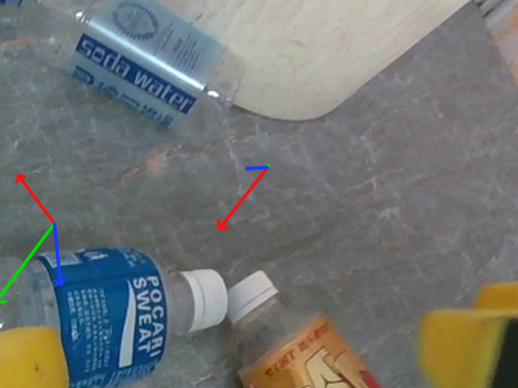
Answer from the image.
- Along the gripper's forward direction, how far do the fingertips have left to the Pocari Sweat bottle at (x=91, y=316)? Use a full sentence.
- The forward distance from the fingertips along the gripper's pointing direction to the Pocari Sweat bottle at (x=91, y=316) is 4.2 inches.
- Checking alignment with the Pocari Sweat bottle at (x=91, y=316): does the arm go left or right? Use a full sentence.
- To line up with the Pocari Sweat bottle at (x=91, y=316), the gripper must shift left.
